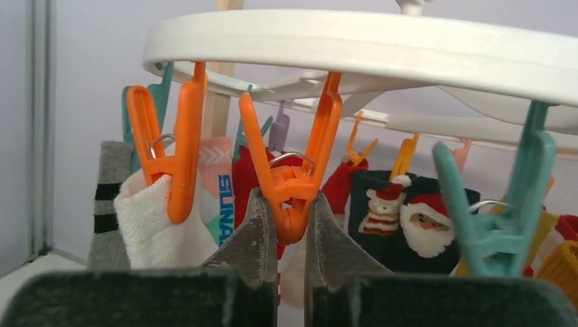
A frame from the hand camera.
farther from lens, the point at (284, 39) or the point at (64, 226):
the point at (64, 226)
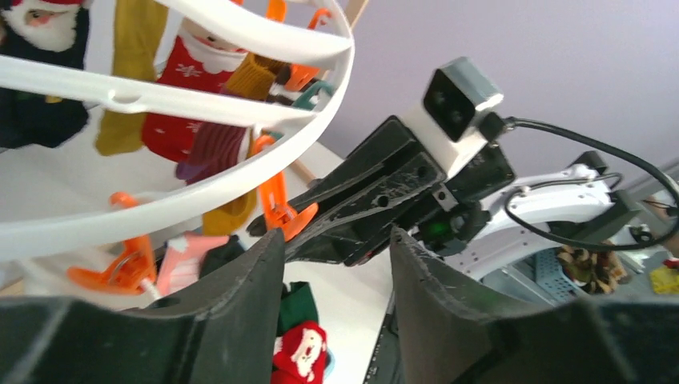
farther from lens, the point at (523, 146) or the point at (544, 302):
the point at (544, 302)
